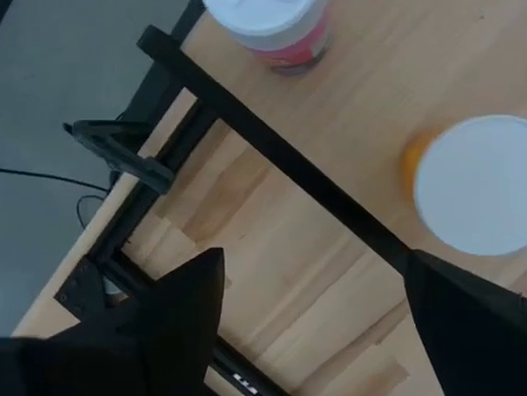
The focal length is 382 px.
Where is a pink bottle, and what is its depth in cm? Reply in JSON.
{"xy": [282, 30], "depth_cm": 11.1}
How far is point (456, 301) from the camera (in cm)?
8.1
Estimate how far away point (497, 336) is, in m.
0.069
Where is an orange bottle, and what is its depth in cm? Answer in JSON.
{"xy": [486, 182], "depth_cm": 11.9}
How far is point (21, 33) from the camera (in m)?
1.184
